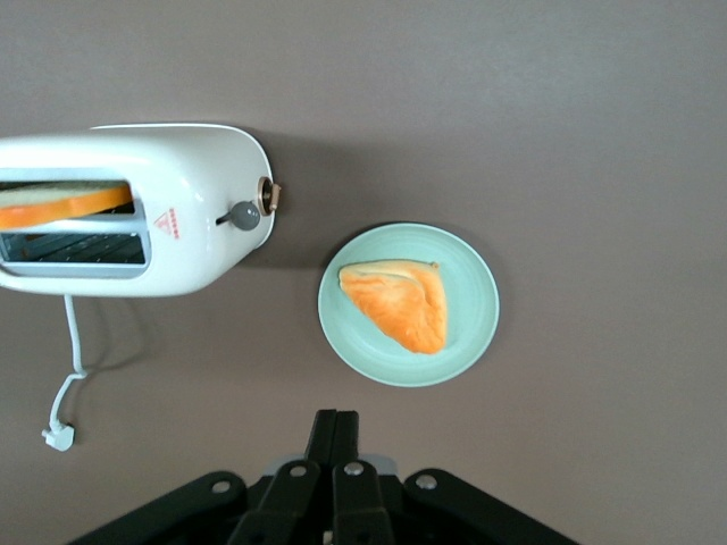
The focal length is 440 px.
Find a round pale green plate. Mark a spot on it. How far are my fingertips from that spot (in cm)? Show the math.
Where the fingertips would meet: pixel (340, 423), depth ≈ 15.5 cm
Round pale green plate: pixel (375, 354), depth ≈ 52.0 cm
Forward = object depth - fingertip depth = 52.0 - 15.5 = 36.5 cm
Right of the fingertips ≈ 1.8 cm
Down from the fingertips ≈ 4.3 cm
Straight-line distance = sqrt(forward^2 + right^2 + down^2) = sqrt(36.5^2 + 1.8^2 + 4.3^2) = 36.8 cm
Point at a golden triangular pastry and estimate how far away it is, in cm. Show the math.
Location: (398, 292)
Edges: (357, 307), (445, 307)
Apparent span = 445 - 357 = 88 px
Actual span ≈ 9.6 cm
Depth = focal length * actual span / apparent span = 440 * 9.6 / 88 = 48.0 cm
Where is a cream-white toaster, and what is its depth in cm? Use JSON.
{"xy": [200, 212], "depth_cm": 32.8}
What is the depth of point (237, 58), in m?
0.433
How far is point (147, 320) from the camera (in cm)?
55.3
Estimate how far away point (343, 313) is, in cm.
50.9
